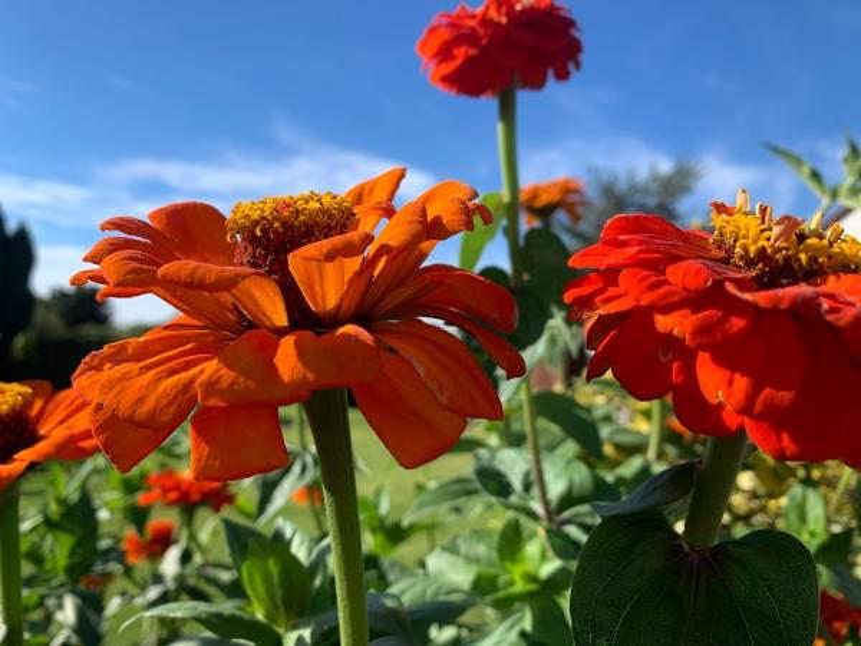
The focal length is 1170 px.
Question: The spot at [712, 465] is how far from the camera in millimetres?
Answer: 247 millimetres

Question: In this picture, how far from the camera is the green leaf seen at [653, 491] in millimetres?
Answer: 249 millimetres

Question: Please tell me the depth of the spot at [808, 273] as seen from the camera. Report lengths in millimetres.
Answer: 256 millimetres

